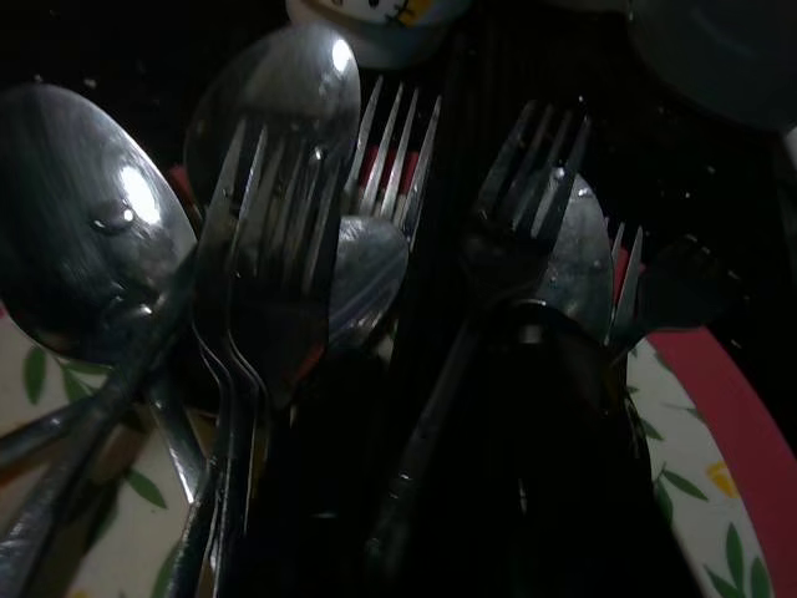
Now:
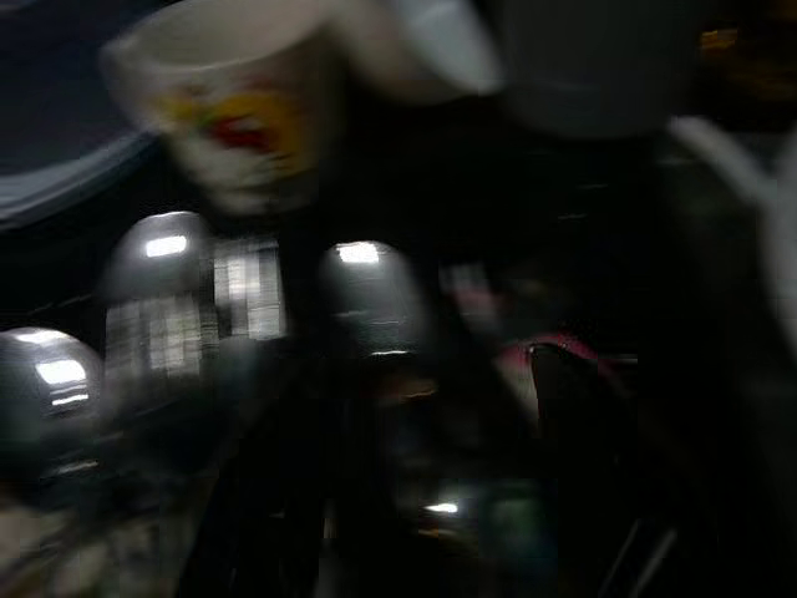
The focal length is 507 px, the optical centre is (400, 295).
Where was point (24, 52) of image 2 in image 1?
out of view
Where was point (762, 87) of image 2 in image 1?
out of view
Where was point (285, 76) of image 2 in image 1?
out of view
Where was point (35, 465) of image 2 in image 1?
[76, 315]
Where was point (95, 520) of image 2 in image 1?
[163, 414]
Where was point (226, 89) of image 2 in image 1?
out of view
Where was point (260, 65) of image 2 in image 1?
out of view
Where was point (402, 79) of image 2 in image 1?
out of view
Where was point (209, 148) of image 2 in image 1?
out of view
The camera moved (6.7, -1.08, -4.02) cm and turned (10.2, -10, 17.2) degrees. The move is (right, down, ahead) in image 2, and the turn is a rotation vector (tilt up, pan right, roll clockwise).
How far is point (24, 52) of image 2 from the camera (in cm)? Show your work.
Same point in image 1: out of view, so can't triangulate
Depth by eye ≈ 23.5 cm
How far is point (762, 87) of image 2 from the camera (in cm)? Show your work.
Same point in image 1: out of view, so can't triangulate
Depth by eye ≈ 28.2 cm
